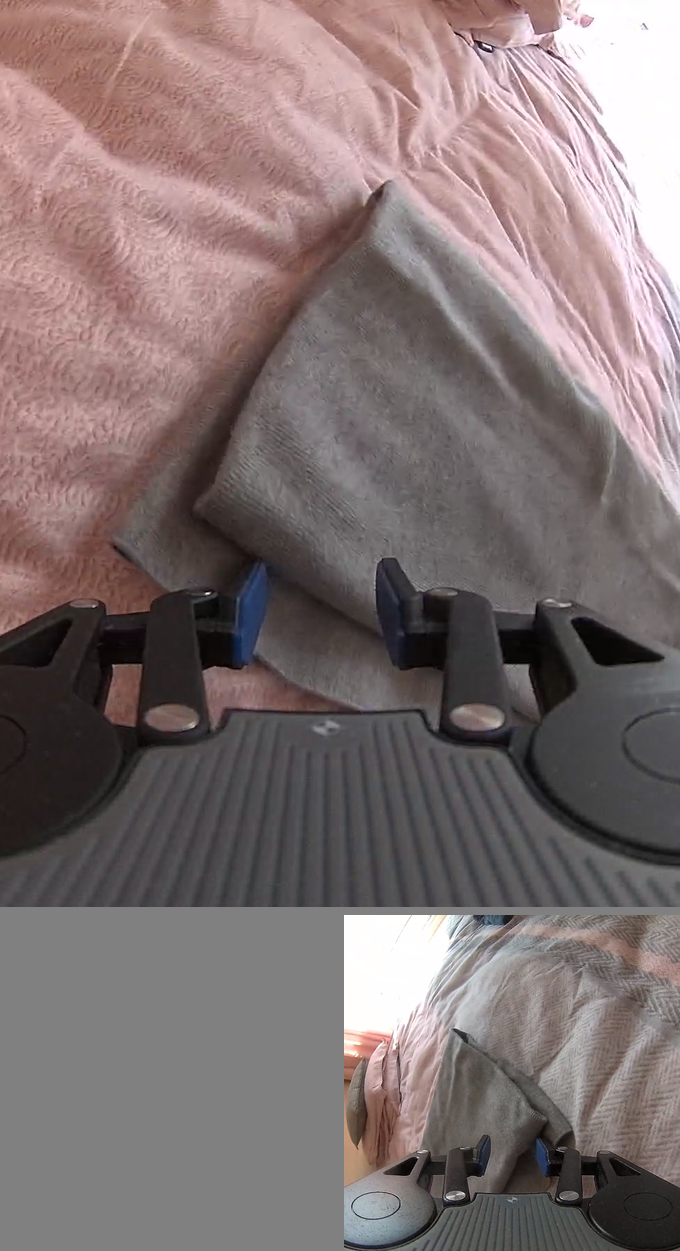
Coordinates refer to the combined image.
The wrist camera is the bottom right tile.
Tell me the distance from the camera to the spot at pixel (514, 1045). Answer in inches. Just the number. 8
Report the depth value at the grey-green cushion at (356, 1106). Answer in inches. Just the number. 29
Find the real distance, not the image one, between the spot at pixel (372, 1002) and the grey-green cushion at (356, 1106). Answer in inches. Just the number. 45
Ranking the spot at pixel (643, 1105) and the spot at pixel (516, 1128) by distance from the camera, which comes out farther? spot at pixel (516, 1128)
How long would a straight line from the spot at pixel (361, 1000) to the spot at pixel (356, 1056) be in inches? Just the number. 22
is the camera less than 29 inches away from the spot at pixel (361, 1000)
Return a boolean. False
